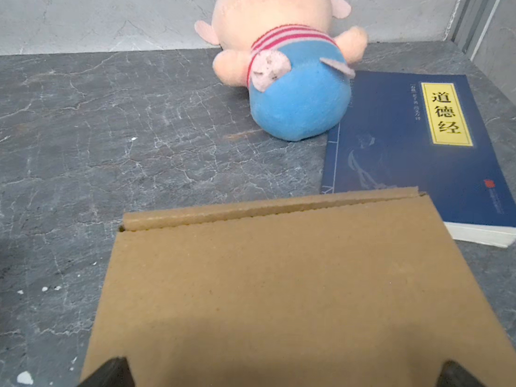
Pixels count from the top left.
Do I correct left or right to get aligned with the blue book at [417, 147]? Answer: right
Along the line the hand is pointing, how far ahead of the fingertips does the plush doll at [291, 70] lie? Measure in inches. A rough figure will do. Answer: The plush doll at [291, 70] is 7 in ahead.
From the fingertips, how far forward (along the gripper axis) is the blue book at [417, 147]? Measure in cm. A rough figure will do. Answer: 18 cm ahead.
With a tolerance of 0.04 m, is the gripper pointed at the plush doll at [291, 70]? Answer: No
